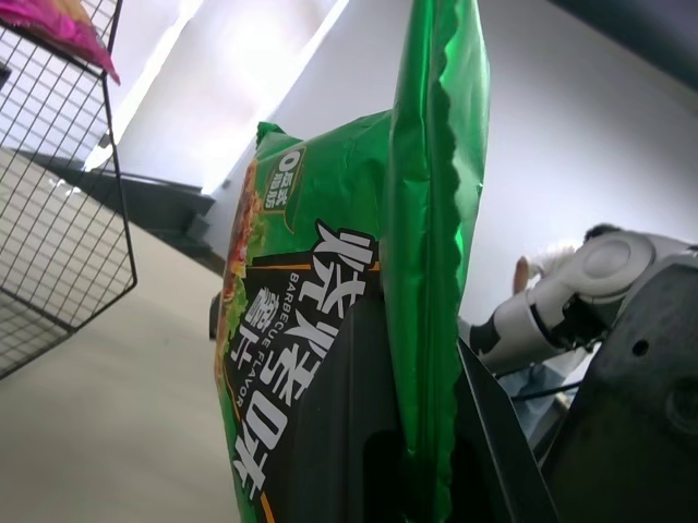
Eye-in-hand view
For this image, determine the depth of the surface at (321, 150). Round it.
Answer:
14 centimeters
What is the distance between the camera and the surface at (298, 150)? Round it.
Answer:
16 centimeters
Next, the distance between the surface at (298, 150) and the surface at (303, 279). Round it.
Answer:
5 centimeters
How far does the surface at (395, 409) lie from the point of view of this shot? Round it.
Answer:
6 centimeters
I'd like to know the distance between the surface at (395, 409) and the surface at (572, 336). Round it.
Answer:
38 centimeters
depth of the surface at (572, 336)
Round it.
Answer:
38 centimeters
What is the Euclidean distance between the surface at (599, 257) and the surface at (321, 150)? Round it.
Answer:
32 centimeters
Is the surface at (599, 257) or the surface at (372, 231) the nearer one?
Answer:
the surface at (372, 231)
